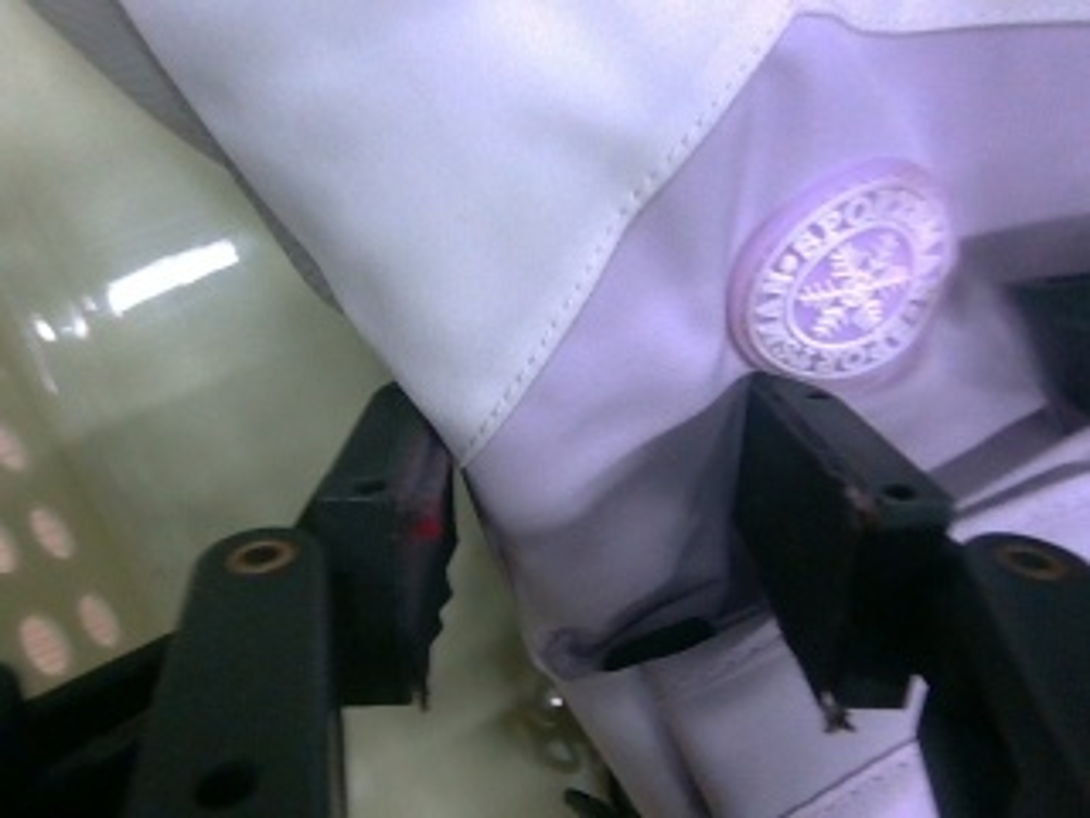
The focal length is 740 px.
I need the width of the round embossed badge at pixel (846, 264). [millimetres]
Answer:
28 mm
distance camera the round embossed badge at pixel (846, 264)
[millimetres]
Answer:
81 mm
